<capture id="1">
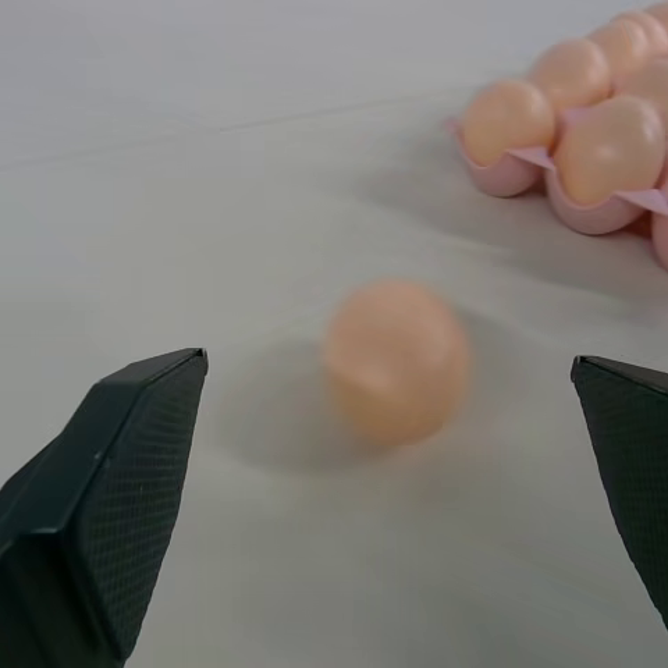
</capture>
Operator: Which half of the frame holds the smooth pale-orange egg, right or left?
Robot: Right.
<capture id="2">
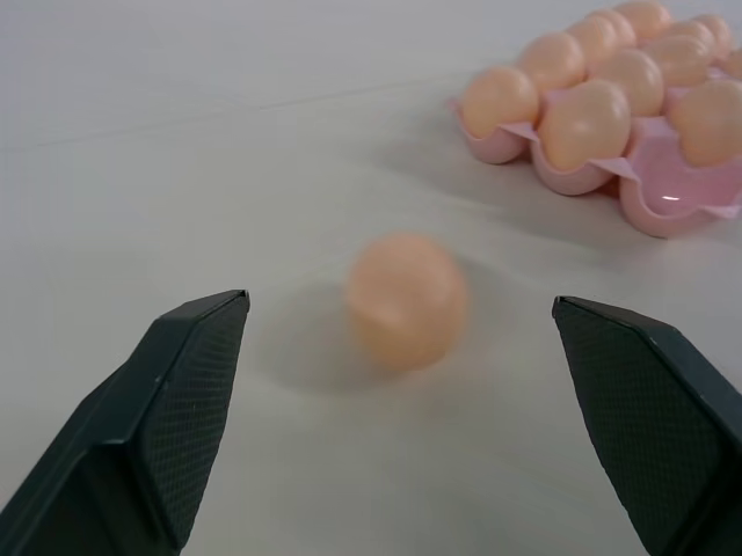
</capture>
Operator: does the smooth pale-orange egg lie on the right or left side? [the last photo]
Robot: Right.
